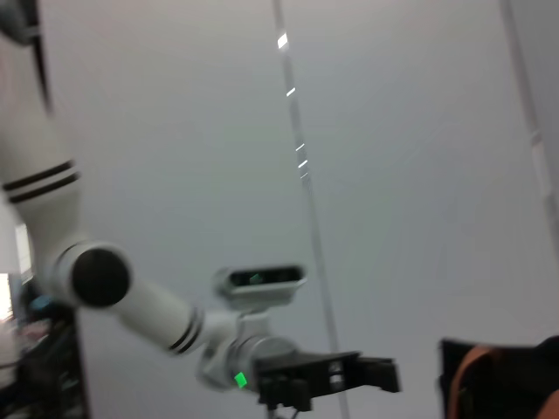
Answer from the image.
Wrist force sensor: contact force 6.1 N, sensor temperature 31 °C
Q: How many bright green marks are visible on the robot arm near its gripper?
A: There is one bright green mark.
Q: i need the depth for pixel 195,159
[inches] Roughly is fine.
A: 35
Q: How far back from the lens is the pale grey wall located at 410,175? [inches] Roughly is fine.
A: 36
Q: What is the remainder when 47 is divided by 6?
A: Five
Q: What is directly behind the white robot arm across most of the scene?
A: A pale grey panelled wall
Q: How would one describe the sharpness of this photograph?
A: Somewhat blurry
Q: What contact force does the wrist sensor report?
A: 6.1 N
